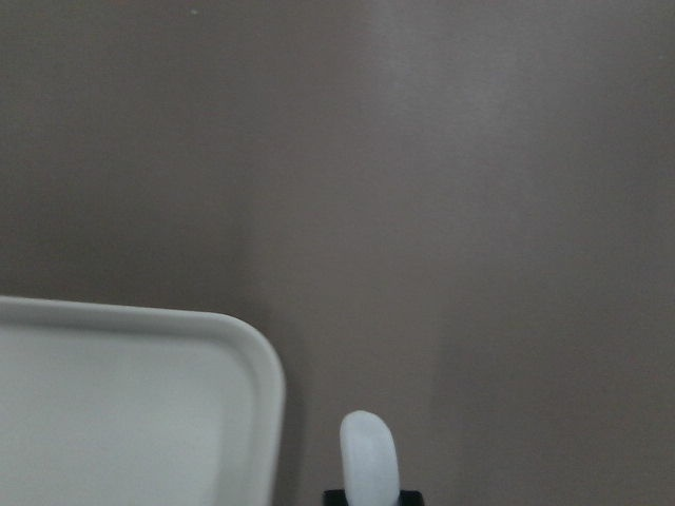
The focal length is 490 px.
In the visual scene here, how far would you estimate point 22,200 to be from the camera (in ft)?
0.690

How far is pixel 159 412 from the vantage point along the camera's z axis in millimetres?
202

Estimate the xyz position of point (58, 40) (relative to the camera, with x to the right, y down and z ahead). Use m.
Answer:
(-0.131, -0.101, 0.229)

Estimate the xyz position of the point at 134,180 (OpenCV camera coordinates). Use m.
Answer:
(-0.092, -0.034, 0.223)

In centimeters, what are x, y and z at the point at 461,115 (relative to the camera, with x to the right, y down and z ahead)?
(6.8, -7.7, 26.9)

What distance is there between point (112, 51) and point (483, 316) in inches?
8.73

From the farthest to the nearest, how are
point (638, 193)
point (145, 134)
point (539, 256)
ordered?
point (638, 193) → point (539, 256) → point (145, 134)

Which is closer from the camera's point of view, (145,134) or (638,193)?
(145,134)

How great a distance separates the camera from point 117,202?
0.718ft

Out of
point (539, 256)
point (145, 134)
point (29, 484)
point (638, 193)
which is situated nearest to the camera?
point (29, 484)

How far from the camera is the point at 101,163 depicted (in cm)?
22.1

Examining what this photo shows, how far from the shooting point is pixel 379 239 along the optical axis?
242 mm

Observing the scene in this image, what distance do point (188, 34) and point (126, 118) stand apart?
5.5cm

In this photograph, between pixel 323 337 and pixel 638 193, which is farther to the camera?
pixel 638 193

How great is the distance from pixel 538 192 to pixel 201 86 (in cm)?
18.5

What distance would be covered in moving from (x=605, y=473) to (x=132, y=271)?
24.6 cm

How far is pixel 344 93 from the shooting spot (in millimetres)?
256

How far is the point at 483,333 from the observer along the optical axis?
0.243 metres

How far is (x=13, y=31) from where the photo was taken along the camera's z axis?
22.6 cm

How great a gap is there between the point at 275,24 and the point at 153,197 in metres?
0.112

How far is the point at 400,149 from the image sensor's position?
256 millimetres

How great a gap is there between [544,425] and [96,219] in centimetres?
23.1

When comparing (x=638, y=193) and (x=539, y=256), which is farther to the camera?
(x=638, y=193)
